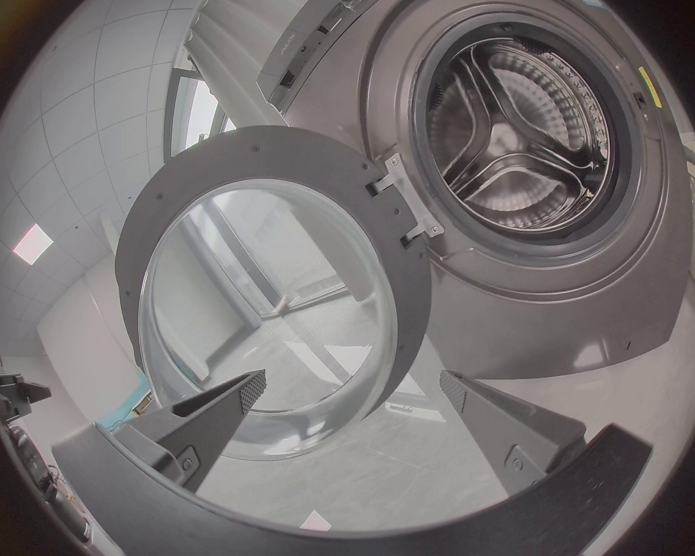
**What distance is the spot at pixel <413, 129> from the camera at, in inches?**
7.4 in

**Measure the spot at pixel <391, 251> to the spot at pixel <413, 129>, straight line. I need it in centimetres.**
15.8 cm

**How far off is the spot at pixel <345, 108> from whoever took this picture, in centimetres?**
20.9 cm

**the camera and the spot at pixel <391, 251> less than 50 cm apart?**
yes

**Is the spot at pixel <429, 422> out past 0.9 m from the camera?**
no

